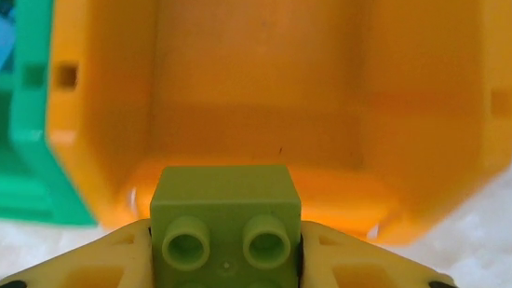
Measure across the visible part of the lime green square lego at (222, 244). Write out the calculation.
Actual size ≈ 3.2 cm
Opposite edges: (151, 246), (301, 243)
Apparent size = sqrt((301 - 151)^2 + (246 - 243)^2) = 150 px
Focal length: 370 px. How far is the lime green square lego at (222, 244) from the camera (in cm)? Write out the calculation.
Distance from the camera = focal length * actual size / apparent size = 370 * 3.2 / 150 = 7.9 cm
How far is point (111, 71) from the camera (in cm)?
11.5
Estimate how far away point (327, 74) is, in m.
0.172
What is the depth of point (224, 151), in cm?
17.2
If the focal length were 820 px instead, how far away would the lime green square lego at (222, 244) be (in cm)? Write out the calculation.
Distance from the camera = focal length * actual size / apparent size = 820 * 3.2 / 150 = 17.5 cm
